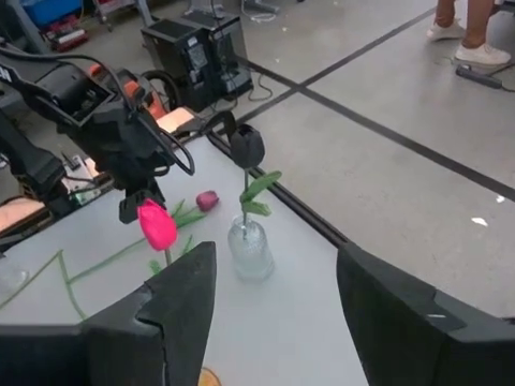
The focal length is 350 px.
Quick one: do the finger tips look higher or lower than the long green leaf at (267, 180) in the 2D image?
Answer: lower
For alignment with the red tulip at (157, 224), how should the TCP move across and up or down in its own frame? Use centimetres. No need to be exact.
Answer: left by 9 centimetres, down by 7 centimetres
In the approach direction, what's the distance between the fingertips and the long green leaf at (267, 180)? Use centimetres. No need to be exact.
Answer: around 28 centimetres
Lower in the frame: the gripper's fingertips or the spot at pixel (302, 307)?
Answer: the spot at pixel (302, 307)
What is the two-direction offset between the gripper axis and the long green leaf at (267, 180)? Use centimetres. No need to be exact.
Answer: right by 1 centimetre; down by 7 centimetres
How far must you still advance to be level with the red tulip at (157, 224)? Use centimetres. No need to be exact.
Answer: around 17 centimetres
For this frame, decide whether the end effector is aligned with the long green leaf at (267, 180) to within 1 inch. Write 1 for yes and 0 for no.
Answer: 0
